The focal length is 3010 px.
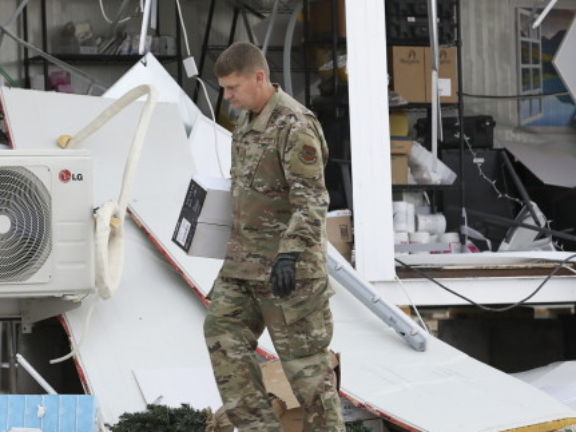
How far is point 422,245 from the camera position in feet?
68.3

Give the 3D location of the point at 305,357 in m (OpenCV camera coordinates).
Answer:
(0.06, 0.52, 11.14)

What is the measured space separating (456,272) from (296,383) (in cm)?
671

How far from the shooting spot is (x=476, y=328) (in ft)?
74.9

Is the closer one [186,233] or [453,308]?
[186,233]

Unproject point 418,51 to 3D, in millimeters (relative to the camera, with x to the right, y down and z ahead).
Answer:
(990, -1242, 22762)

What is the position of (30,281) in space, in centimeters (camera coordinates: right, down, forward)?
(-123, 31, 1431)

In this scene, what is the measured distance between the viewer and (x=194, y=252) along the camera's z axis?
11695 mm

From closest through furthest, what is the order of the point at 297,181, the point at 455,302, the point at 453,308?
1. the point at 297,181
2. the point at 455,302
3. the point at 453,308

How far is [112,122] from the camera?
16289mm

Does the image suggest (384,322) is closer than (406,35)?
Yes

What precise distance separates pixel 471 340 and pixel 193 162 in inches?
256

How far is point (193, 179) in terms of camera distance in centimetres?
1171

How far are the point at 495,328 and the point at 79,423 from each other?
369 inches

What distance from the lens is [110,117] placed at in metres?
15.7

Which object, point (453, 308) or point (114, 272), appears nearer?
point (114, 272)

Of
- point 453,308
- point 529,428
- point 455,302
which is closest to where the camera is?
point 529,428

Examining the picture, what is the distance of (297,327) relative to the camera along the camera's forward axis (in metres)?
11.1

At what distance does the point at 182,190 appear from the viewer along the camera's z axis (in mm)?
16419

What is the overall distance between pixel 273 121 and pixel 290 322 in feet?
2.48

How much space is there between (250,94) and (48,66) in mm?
13090

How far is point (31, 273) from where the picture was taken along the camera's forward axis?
1430 centimetres

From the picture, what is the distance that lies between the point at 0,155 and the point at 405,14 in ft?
29.0
